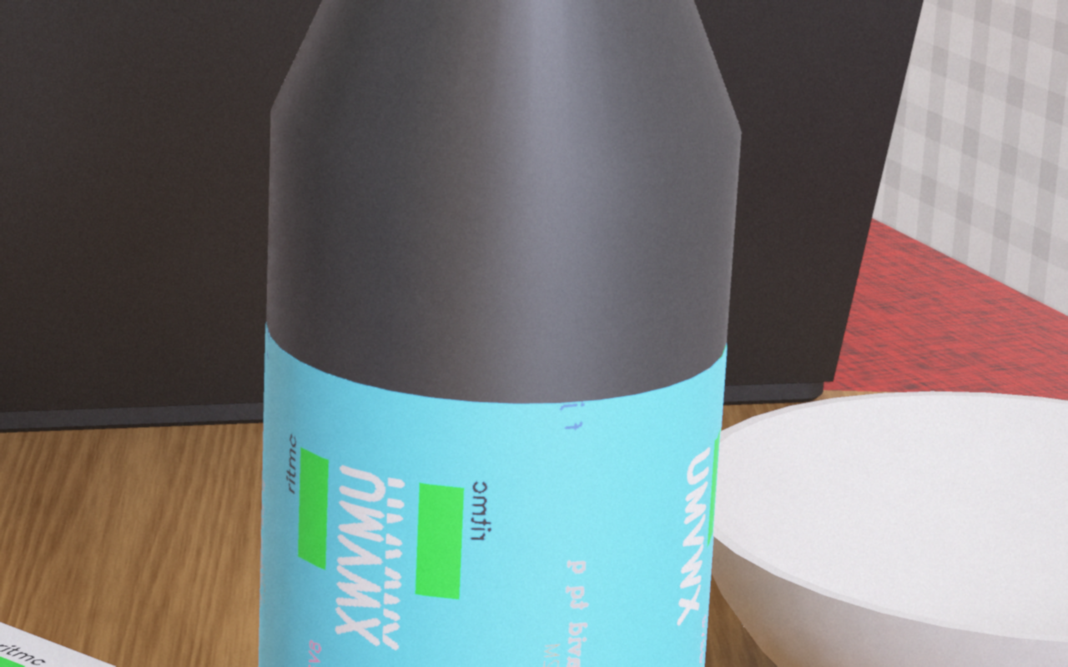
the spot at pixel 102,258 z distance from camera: 33 inches
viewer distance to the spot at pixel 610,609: 19 inches
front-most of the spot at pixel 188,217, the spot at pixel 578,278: The spot at pixel 578,278
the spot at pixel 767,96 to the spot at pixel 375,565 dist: 16 inches
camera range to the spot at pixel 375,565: 19 inches
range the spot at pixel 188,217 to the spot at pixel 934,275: 13 inches
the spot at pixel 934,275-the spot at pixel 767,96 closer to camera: The spot at pixel 767,96
